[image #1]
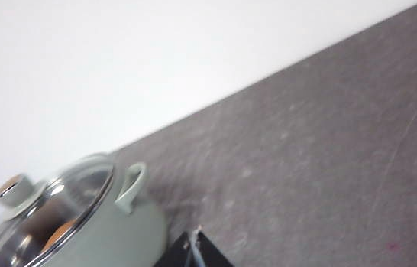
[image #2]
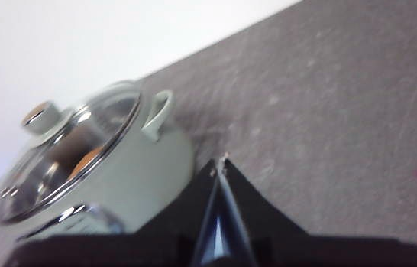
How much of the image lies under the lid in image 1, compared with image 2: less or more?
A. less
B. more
A
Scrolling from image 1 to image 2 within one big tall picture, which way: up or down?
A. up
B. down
B
